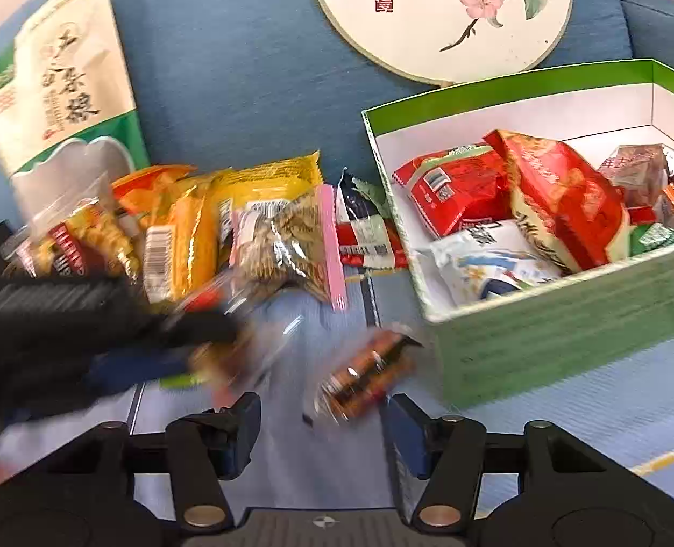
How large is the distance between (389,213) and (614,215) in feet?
0.46

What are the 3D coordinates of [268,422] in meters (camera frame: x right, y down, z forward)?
(-0.034, 0.073, 0.187)

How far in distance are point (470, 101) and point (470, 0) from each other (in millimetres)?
83

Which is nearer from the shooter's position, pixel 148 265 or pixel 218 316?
pixel 218 316

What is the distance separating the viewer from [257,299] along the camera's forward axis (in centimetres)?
24.7

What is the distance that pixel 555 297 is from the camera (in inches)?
4.71

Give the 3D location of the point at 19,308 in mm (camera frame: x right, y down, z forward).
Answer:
(-81, 7, 79)

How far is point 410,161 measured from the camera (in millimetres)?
285

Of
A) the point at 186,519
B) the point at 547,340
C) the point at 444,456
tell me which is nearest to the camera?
the point at 186,519

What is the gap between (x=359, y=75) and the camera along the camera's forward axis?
0.29 meters

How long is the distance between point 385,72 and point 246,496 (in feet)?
0.97

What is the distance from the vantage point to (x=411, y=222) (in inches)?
10.51

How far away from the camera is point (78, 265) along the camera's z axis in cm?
25.2

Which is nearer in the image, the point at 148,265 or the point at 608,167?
the point at 608,167

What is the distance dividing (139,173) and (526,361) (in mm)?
280

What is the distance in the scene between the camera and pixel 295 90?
294mm

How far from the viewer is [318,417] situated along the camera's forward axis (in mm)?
183

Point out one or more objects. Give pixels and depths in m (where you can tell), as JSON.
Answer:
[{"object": "sorting box", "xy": [565, 329], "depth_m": 0.131}, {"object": "small dark wrapped snack", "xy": [361, 378], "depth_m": 0.180}, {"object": "yellow packet", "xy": [237, 206]}, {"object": "pink-edged clear bag", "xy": [291, 243]}]
